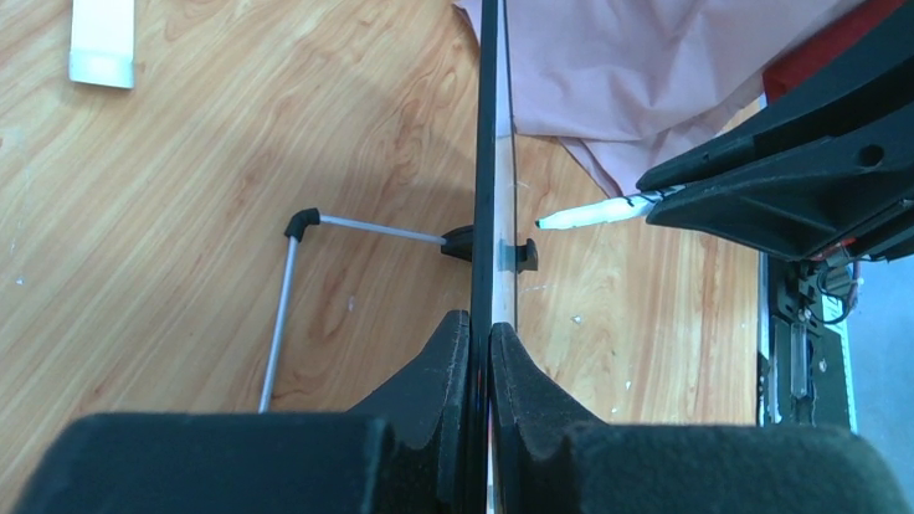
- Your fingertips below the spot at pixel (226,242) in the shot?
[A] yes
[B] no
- A
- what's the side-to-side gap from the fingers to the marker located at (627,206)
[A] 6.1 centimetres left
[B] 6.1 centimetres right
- B
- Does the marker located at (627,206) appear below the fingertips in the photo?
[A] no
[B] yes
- A
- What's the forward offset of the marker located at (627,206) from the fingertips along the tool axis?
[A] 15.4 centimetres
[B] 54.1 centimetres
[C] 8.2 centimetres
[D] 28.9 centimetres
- C
